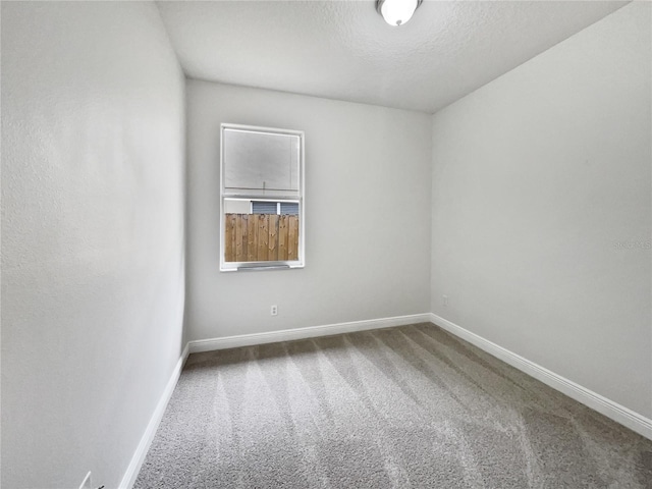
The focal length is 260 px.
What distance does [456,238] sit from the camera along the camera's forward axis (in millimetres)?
3107

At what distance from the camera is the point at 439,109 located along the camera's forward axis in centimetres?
330

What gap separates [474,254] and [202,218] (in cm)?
292

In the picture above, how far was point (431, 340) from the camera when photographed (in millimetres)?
2955

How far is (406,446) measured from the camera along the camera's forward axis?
5.06 feet

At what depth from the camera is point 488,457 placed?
1469 mm

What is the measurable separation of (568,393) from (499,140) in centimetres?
223

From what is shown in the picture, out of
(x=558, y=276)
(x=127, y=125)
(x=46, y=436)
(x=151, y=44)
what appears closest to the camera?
(x=46, y=436)

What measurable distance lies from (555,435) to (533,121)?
7.70ft

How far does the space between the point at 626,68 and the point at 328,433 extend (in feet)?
9.93

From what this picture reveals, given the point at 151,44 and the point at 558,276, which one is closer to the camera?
the point at 151,44

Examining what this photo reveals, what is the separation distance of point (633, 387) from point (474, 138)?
7.86 feet

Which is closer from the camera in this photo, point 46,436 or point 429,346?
point 46,436

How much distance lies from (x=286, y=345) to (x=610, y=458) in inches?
96.6

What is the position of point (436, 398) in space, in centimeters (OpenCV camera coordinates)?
(83, 116, 197)

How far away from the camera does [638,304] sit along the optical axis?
1.68m

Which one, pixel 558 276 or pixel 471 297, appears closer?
pixel 558 276

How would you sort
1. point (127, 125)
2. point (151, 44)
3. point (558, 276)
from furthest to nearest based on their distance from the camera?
1. point (558, 276)
2. point (151, 44)
3. point (127, 125)

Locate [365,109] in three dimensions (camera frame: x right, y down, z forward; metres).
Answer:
(0.47, -1.62, 3.16)

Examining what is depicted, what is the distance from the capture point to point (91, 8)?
100 centimetres

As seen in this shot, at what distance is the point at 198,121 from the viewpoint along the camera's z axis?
2.63 m

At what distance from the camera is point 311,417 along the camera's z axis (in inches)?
70.7

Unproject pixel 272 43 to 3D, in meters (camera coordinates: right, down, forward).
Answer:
(-0.42, -1.60, 2.09)
